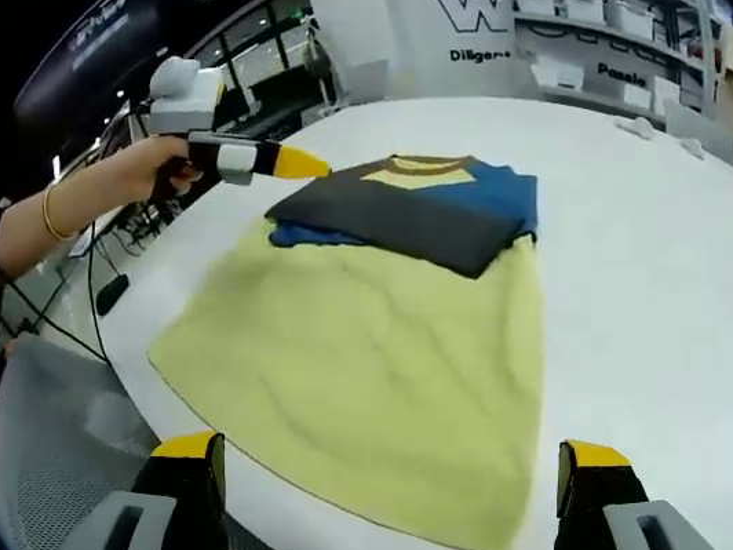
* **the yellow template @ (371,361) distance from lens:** 0.188 meters
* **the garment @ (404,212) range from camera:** 0.307 meters
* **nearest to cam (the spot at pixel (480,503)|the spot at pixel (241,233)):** the spot at pixel (480,503)
